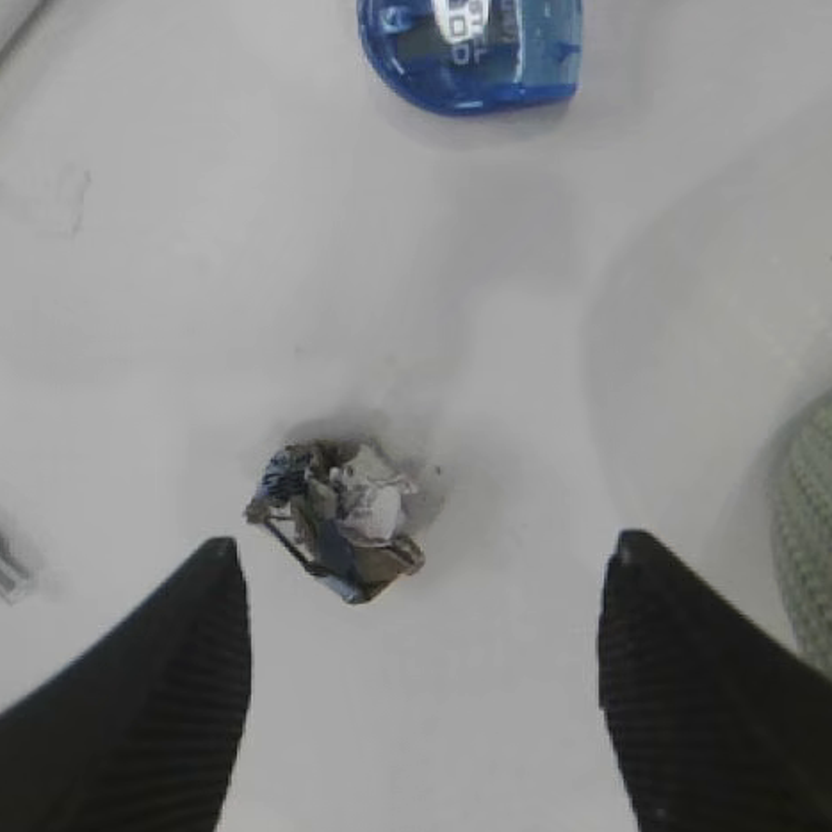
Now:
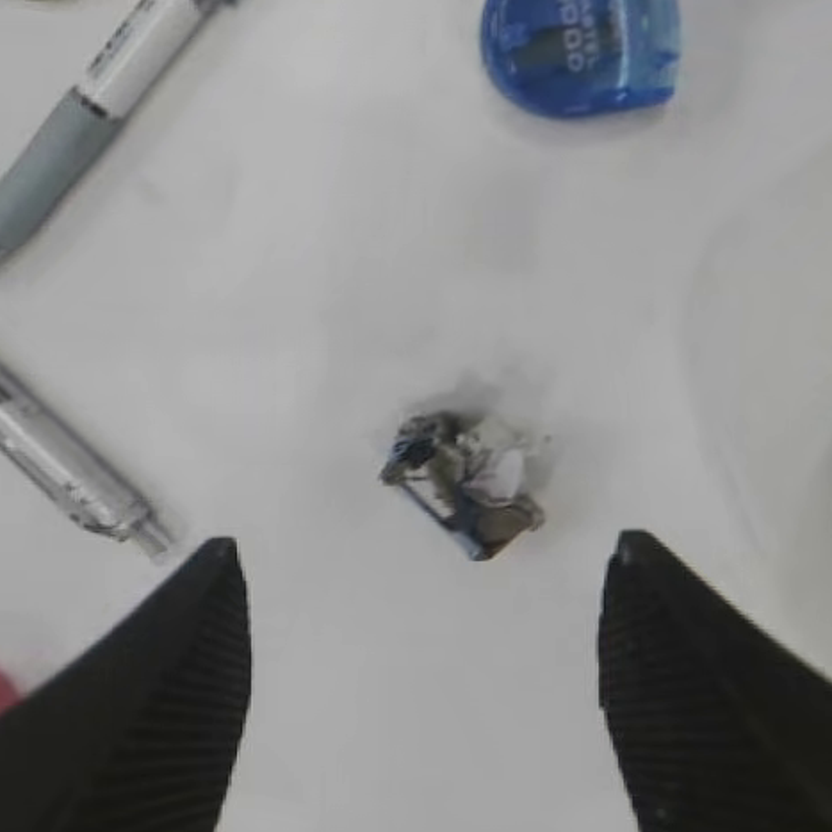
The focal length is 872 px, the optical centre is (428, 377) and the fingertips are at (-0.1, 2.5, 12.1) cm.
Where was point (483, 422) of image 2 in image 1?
[358, 455]
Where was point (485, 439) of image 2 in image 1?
[360, 474]
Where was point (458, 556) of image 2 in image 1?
[334, 600]
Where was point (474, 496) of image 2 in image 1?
[348, 535]
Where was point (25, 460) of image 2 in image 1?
out of view
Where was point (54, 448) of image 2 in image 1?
out of view
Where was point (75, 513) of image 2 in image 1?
out of view
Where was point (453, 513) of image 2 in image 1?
[318, 558]
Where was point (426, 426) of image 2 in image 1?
[300, 456]
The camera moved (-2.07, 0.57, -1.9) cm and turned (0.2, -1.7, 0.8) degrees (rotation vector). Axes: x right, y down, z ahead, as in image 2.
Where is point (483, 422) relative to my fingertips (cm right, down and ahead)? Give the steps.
Same point in image 1: (358, 455)
Lens distortion: small
Corrected for the turn = (358, 455) rotated by (-0.2, 1.7, -0.8) degrees = (385, 459)
Parallax in x = 385 - 483 = -98 px
Pixels from centre = 385 - 428 = -43 px
Depth = (focal length * move right - pixels from centre * move ahead) / parallax = (872 * (-2.07) - (-43) * (-1.9)) / (-98) = (-1805.04 - 81.7) / (-98) = -1886.74 / (-98) = 19.3 cm
Right of the camera = (x - centre x) * depth / focal length = (483 - 428) * 19.3 / 872 = 1.2 cm
Down from the camera = (y - centre y) * depth / focal length = (422 - 377) * 19.3 / 872 = 1.0 cm
From the fingertips = (right, down, depth) - fingertips = (1.2, 1.0, 19.3) - (-0.1, 2.5, 12.1) = (1.3, -1.5, 7.2) cm
Between the fingers? no
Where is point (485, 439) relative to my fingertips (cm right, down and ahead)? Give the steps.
Same point in image 1: (360, 474)
Lens distortion: small
Corrected for the turn = (360, 474) rotated by (-0.2, 1.7, -0.8) degrees = (387, 478)
Parallax in x = 387 - 485 = -98 px
Pixels from centre = 387 - 428 = -41 px
Depth = (focal length * move right - pixels from centre * move ahead) / parallax = (872 * (-2.07) - (-41) * (-1.9)) / (-98) = (-1805.04 - 77.9) / (-98) = -1882.94 / (-98) = 19.2 cm
Right of the camera = (x - centre x) * depth / focal length = (485 - 428) * 19.2 / 872 = 1.3 cm
Down from the camera = (y - centre y) * depth / focal length = (439 - 377) * 19.2 / 872 = 1.4 cm
From the fingertips = (right, down, depth) - fingertips = (1.3, 1.4, 19.2) - (-0.1, 2.5, 12.1) = (1.4, -1.1, 7.1) cm
Between the fingers? no
